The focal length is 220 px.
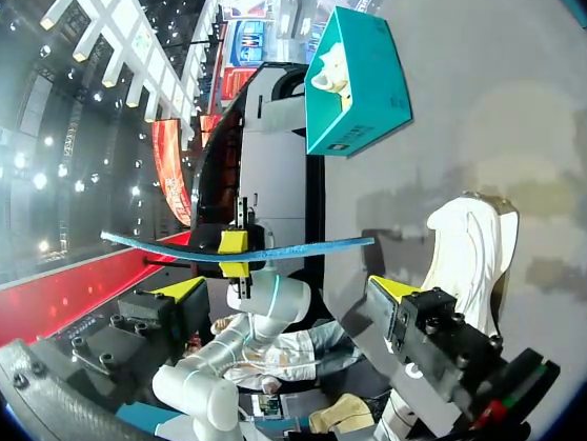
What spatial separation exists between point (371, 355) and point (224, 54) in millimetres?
7935

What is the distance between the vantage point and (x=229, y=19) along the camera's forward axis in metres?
4.823

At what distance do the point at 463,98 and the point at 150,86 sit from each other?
744.4 cm

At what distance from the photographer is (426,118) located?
328mm

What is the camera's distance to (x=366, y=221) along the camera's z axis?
24.02 inches

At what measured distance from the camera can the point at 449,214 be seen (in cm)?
19.8

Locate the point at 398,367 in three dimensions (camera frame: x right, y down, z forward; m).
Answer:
(0.243, 0.349, 0.395)

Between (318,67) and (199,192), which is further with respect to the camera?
(199,192)

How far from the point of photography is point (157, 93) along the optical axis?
5.050 metres

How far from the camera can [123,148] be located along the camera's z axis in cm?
443.7

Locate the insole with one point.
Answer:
[288,252]

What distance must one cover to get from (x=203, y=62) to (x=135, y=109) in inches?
114.99

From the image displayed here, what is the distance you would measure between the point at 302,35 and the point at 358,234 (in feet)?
18.762

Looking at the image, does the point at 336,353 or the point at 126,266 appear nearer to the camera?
the point at 336,353

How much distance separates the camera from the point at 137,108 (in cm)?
458.0

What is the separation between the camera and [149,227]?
5.737 m

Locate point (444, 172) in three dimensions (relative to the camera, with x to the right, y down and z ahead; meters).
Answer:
(0.254, -0.075, 0.305)

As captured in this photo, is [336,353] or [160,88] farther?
[160,88]
